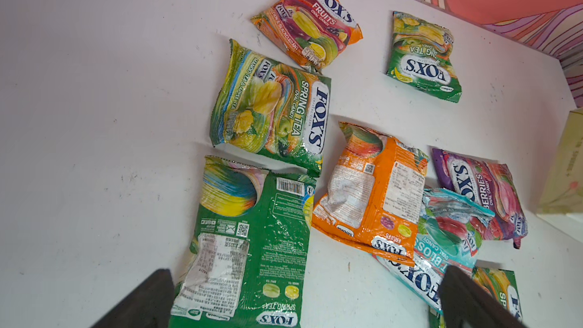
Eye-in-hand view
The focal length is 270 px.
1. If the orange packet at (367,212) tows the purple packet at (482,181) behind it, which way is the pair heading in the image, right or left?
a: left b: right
a
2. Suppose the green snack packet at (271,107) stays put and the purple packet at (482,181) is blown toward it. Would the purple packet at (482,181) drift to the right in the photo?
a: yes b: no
b
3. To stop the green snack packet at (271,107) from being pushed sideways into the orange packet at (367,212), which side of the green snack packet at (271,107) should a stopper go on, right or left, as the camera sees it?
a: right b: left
a
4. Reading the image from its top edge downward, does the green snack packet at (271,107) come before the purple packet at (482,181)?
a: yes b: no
a
